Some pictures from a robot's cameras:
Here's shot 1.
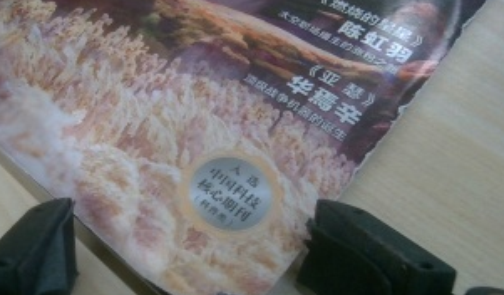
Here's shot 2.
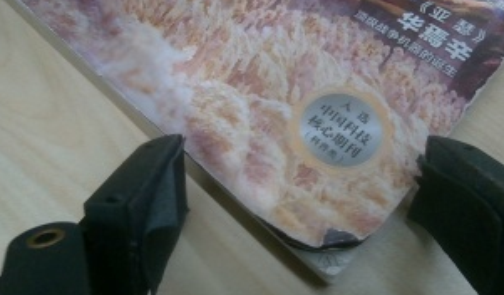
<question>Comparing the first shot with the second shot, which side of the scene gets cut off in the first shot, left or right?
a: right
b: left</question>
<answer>b: left</answer>
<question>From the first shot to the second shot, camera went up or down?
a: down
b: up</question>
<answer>a: down</answer>
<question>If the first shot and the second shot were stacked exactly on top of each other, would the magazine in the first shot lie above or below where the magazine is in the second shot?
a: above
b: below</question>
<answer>b: below</answer>
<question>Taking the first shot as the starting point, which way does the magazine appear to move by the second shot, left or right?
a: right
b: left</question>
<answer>a: right</answer>
